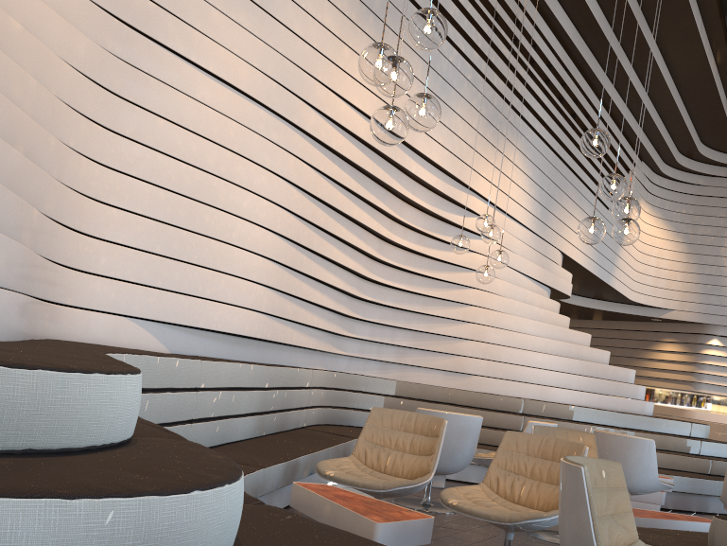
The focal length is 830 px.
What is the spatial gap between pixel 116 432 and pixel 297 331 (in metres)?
4.73

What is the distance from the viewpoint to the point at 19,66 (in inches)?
135

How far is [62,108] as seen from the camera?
387 cm

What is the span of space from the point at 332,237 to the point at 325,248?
149 millimetres

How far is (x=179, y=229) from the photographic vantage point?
15.6ft

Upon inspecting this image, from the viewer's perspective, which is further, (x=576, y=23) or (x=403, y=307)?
(x=576, y=23)

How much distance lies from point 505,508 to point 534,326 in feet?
17.2

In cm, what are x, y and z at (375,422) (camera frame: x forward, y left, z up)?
(515, -8, -93)

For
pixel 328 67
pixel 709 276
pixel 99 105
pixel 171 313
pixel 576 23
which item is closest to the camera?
pixel 99 105

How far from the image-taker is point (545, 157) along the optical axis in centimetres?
1022

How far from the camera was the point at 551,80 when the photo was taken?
33.8 feet

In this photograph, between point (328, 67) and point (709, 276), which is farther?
point (709, 276)

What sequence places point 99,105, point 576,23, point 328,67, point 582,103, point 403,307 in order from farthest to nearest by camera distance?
point 582,103
point 576,23
point 403,307
point 328,67
point 99,105

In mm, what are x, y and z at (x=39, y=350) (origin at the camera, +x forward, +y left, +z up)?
(2290, 893, -214)

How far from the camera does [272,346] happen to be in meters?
6.43

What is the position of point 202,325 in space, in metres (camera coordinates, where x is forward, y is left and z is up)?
(4.98, 0.96, -0.31)

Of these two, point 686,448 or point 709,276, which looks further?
point 709,276

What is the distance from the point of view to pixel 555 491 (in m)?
4.39

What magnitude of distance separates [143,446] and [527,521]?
8.28 feet

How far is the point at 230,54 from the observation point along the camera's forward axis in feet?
16.6

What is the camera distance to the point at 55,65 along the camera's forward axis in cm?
381

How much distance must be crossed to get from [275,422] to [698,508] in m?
4.80

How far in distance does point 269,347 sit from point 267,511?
4.10m
